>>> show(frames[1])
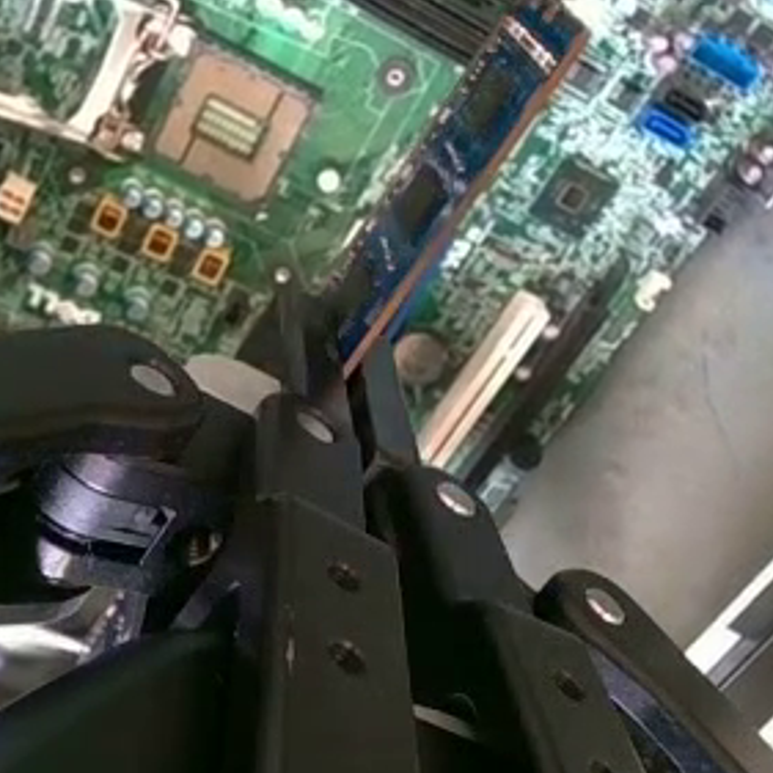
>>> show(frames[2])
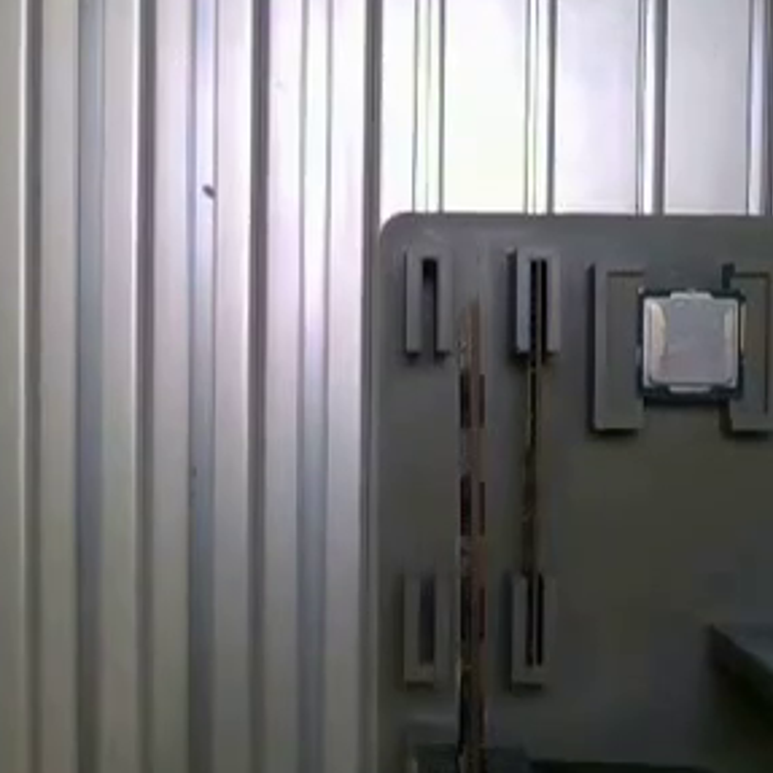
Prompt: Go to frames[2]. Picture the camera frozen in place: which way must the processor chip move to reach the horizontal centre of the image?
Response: Left

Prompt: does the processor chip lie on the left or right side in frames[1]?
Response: Left

